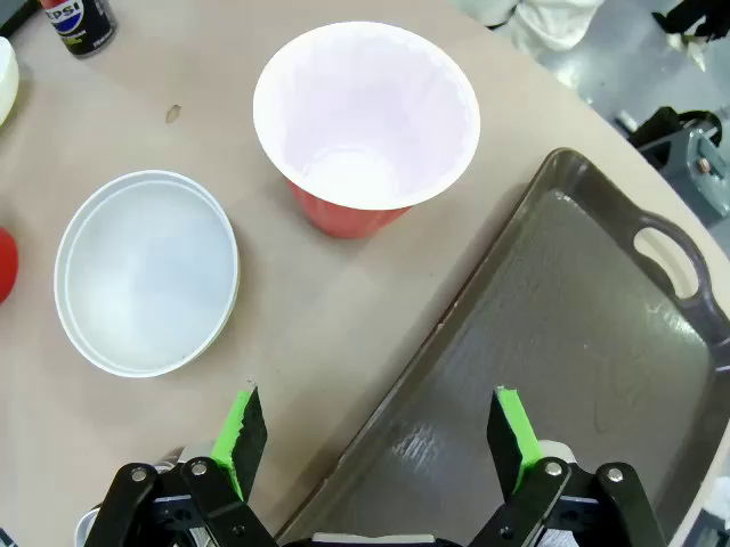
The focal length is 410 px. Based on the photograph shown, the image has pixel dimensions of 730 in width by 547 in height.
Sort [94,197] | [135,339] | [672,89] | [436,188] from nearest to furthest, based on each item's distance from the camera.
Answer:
1. [436,188]
2. [94,197]
3. [135,339]
4. [672,89]

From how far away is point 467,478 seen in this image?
0.241 m

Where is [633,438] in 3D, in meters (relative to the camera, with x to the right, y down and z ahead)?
(0.209, 0.122, 0.261)

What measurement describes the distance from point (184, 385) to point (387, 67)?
0.214 meters

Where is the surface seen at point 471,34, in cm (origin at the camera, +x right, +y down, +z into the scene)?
(9.2, -21.6, 30.8)

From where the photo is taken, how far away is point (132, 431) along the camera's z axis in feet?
0.736

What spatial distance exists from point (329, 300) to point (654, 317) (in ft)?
0.847

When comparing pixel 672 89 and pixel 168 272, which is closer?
pixel 168 272

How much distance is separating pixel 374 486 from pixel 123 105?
0.324 meters

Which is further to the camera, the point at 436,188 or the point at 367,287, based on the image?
the point at 367,287

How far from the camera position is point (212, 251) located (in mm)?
248

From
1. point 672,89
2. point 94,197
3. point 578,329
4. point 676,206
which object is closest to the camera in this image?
point 94,197

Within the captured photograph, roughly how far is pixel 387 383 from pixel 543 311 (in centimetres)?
11.8

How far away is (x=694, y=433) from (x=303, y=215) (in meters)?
0.379

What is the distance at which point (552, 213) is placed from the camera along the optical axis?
28.0 centimetres

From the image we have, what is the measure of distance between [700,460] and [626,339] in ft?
0.486

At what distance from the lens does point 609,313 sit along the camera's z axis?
0.273 m

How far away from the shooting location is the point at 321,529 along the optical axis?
226mm

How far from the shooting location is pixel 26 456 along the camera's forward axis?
0.207 metres

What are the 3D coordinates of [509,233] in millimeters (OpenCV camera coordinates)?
(92, -32, 255)

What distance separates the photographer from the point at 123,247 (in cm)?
23.1

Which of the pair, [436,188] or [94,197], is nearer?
[436,188]

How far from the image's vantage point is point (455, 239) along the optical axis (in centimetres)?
27.2
